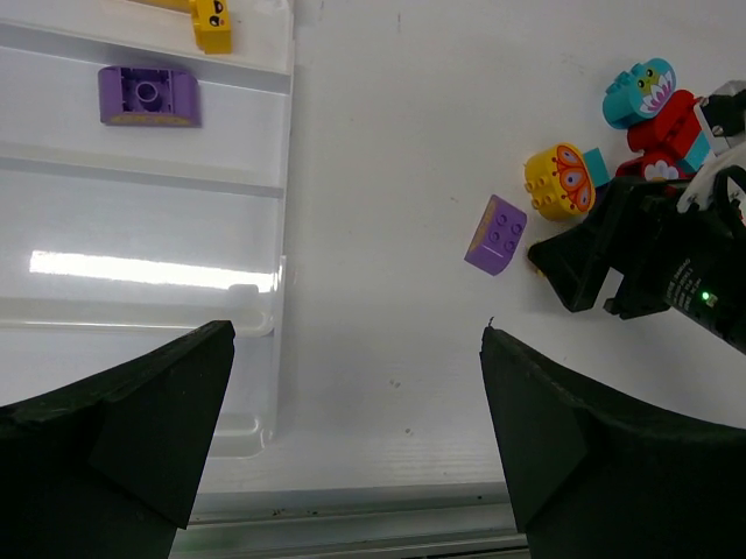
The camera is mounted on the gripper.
If I flick the yellow lego brick seen at x=561, y=189 sideways toward whichever left-or-right border of the image is farthest, does it go left or right? -> Left.
For the purple brick seen at x=501, y=227 to be kept by the crop, which half of the frame should be trimmed off, left or right? -> Left.
